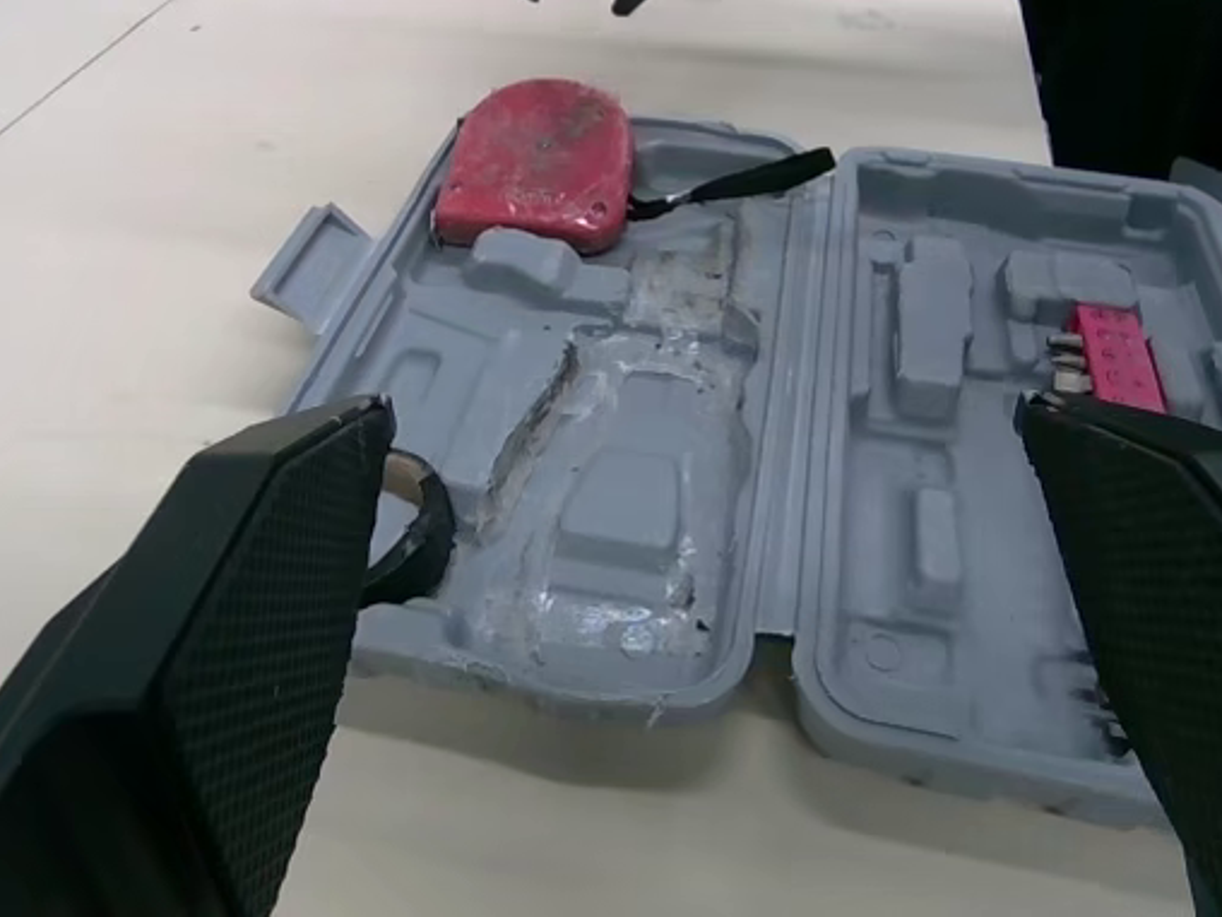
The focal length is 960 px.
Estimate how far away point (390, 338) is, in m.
0.260
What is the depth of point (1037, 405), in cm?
10.1
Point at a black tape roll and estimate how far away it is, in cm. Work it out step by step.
Position in the image: (410, 569)
Opposite edges: (401, 602), (426, 462)
Size in pixels = sqrt((426 - 401)**2 + (602 - 462)**2) = 142 px
Real size ~ 3.2 cm
Distance = focal length * real size / size in pixels = 960 * 3.2 / 142 = 21.6 cm
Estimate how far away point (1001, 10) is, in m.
0.432
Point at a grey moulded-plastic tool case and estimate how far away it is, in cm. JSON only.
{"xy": [720, 434], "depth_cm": 24.9}
